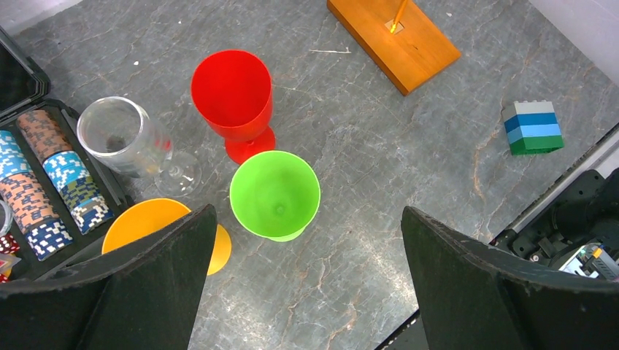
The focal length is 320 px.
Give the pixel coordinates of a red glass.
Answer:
[233, 90]

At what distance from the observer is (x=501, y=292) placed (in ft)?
0.235

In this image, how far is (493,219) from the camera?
47.2cm

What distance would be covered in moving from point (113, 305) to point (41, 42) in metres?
0.615

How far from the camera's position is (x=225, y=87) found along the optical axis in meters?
0.359

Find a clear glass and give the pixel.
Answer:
(125, 139)

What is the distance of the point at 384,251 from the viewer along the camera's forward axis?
449 mm

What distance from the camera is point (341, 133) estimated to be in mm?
488

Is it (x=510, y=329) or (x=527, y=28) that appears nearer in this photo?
(x=510, y=329)

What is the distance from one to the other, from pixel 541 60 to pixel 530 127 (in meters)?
0.163

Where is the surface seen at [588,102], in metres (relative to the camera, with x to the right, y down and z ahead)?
(0.469, -0.126, 0.534)

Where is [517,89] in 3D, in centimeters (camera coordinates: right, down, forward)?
(34.4, -14.7, 53.0)

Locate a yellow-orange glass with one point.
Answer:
[157, 227]

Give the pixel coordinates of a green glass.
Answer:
(274, 194)

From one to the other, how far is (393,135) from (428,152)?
0.061 meters

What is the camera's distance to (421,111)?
0.507 metres

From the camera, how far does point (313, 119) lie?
1.608 feet

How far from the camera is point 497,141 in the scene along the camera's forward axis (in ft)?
1.653

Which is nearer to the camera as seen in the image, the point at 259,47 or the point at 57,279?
the point at 57,279

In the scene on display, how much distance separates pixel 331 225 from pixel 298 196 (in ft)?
0.348

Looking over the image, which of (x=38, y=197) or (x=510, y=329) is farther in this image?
(x=38, y=197)
